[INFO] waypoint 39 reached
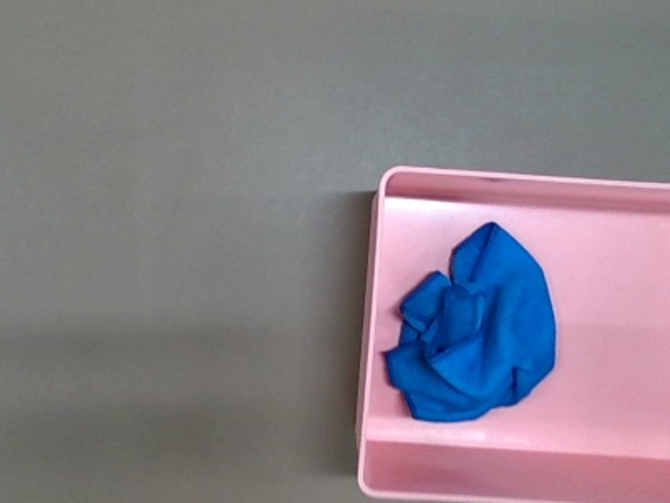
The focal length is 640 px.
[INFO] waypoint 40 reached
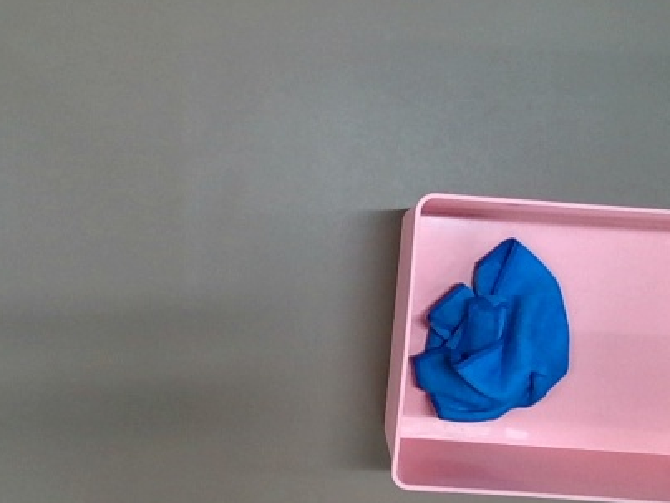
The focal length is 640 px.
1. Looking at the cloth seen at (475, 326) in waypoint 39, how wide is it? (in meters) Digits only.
0.161
